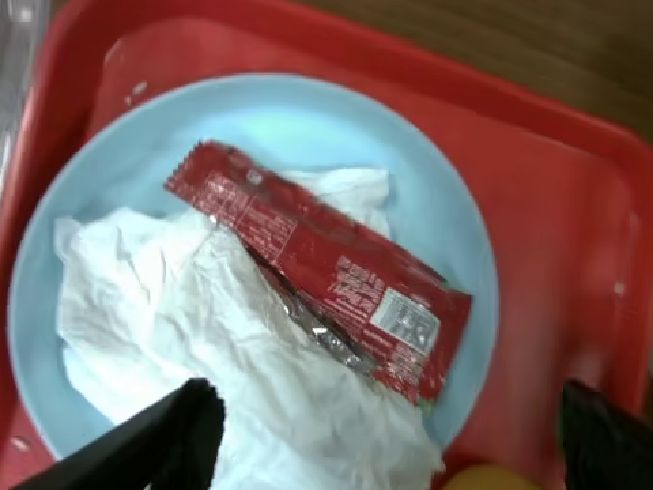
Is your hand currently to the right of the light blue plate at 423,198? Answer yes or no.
no
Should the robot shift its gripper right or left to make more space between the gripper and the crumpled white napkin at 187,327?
right
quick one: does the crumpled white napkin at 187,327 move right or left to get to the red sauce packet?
right
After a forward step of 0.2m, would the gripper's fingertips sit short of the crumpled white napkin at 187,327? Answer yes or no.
no
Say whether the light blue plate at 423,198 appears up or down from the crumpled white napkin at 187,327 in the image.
up
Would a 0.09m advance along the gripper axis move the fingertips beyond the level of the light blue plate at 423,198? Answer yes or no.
no
